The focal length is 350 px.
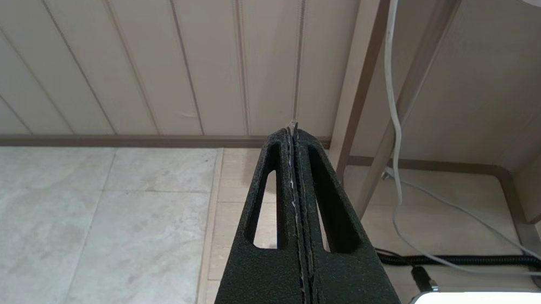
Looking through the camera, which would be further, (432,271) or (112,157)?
(112,157)

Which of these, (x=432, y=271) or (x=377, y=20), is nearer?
(x=377, y=20)

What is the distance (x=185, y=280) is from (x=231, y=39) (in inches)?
19.47

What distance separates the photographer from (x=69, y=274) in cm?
72.8

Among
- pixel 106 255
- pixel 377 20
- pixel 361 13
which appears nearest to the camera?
pixel 377 20

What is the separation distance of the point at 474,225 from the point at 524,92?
303 mm

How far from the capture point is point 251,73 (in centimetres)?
74.2

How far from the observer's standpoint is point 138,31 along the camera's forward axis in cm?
66.2

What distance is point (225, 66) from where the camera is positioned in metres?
0.728

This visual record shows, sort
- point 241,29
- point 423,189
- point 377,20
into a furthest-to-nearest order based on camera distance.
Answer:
1. point 423,189
2. point 241,29
3. point 377,20

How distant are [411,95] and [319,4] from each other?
10.85 inches

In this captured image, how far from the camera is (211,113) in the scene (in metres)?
0.839

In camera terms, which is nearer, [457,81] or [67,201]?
[457,81]

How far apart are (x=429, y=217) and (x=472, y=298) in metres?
0.320

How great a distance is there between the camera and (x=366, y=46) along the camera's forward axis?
56.6cm

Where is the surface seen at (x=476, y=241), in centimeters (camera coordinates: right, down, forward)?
(45.0, 19.6, 77.9)

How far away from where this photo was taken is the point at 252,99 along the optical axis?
0.804 meters

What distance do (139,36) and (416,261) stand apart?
2.403 feet

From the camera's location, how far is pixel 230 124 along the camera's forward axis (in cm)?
86.7

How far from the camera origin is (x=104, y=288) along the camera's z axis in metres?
0.710

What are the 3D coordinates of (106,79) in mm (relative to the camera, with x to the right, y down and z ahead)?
(-357, -157, 751)

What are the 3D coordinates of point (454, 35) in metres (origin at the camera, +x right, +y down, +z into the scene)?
(0.314, -0.199, 0.608)

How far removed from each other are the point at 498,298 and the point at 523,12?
44.0 centimetres
